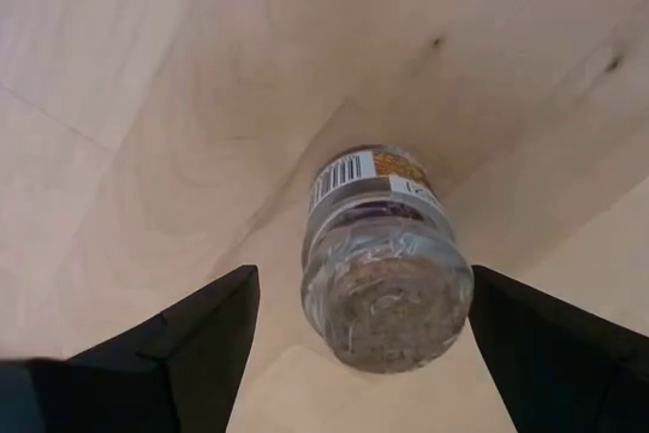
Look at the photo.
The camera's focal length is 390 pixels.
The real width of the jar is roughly 3.8 centimetres.
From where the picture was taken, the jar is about 7.5 centimetres away.
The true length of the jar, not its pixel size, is 6.0 centimetres.
